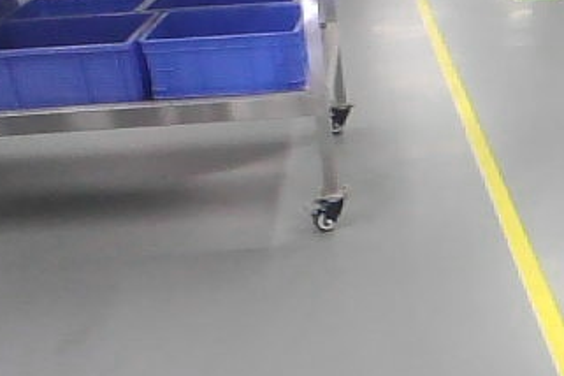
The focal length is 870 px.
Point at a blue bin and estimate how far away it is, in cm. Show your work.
Position in the image: (218, 50)
Edges: (147, 56), (304, 46)
Size in pixels = sqrt((304 - 147)^2 + (56 - 46)^2) = 157 px
Actual size: about 39.8 cm
Distance from the camera = focal length * actual size / size in pixels = 870 * 39.8 / 157 = 220.5 cm
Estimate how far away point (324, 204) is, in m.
2.34
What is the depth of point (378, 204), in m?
2.49
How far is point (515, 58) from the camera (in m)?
3.62
